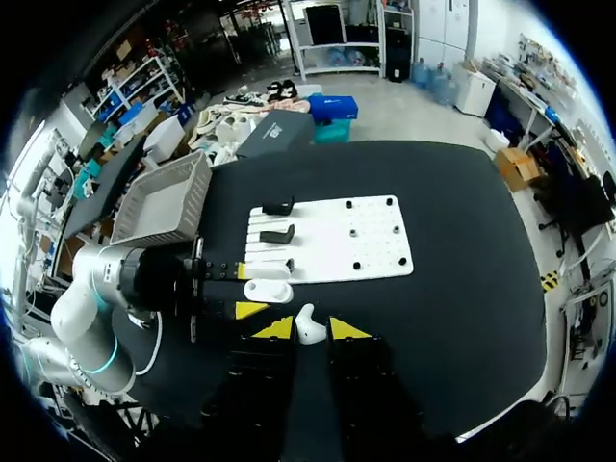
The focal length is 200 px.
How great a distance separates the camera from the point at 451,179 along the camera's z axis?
38.4 cm

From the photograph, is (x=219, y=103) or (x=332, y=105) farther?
(x=219, y=103)

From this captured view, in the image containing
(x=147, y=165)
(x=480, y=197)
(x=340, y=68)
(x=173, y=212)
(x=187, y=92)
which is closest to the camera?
(x=480, y=197)

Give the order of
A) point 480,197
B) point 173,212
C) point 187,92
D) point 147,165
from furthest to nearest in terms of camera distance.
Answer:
1. point 187,92
2. point 147,165
3. point 173,212
4. point 480,197

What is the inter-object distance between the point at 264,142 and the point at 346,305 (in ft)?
2.21

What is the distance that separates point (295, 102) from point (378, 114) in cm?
115.9

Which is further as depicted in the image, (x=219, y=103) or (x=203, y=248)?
(x=219, y=103)

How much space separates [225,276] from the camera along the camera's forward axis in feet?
0.70

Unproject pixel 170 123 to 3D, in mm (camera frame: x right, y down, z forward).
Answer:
(-1185, -993, 1181)

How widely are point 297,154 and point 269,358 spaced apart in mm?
475

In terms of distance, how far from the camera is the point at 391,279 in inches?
12.67

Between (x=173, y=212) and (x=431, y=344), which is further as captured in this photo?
(x=173, y=212)

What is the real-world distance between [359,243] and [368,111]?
6.587 ft

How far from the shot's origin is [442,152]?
0.42 m

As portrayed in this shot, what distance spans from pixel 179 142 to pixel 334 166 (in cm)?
154.8

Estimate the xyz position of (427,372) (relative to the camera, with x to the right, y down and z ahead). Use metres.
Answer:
(0.193, 0.217, 0.247)

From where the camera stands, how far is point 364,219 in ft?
1.19

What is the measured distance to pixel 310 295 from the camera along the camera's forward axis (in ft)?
1.09

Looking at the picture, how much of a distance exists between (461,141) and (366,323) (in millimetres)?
2136

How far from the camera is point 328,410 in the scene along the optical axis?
0.25m

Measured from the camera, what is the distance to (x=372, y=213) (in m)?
0.37

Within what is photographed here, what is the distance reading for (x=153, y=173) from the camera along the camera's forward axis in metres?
0.46

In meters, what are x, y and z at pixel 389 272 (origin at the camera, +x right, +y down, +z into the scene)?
(0.129, 0.052, 0.319)
